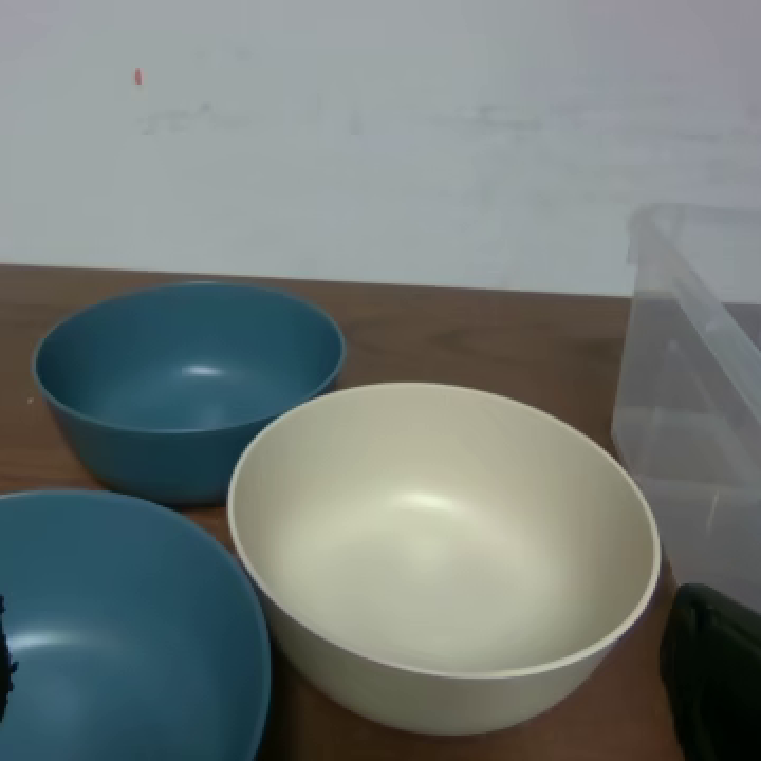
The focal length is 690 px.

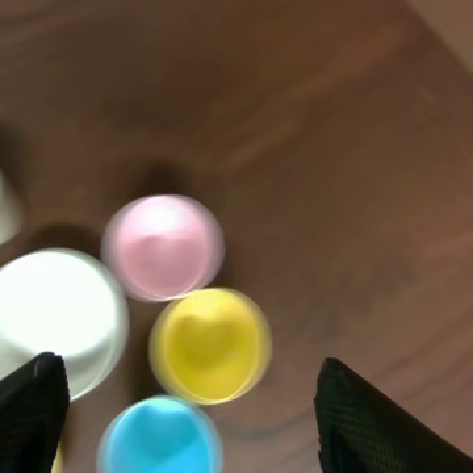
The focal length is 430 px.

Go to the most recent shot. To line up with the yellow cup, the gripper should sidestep right.
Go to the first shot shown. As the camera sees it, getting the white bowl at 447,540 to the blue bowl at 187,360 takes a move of 15.1 centimetres left, 9.2 centimetres up and 11.5 centimetres forward.
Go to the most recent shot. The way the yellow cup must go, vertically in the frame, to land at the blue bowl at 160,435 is down.
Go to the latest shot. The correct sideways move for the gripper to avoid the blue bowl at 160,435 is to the right.
